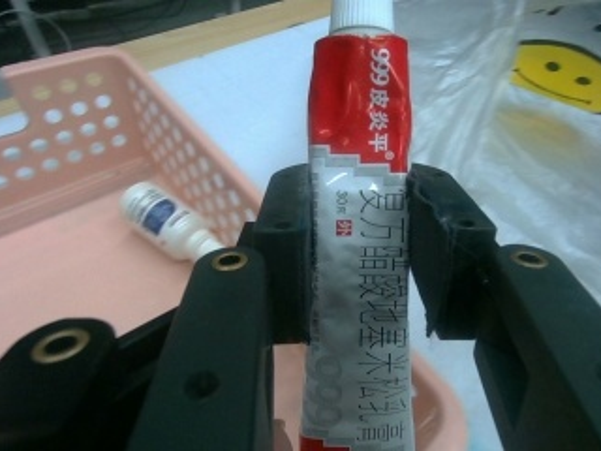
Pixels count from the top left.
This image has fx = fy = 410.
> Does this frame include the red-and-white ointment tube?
Yes
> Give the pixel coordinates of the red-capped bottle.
Not in the image
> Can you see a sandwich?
No
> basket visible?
Yes
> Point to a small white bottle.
(x=168, y=220)
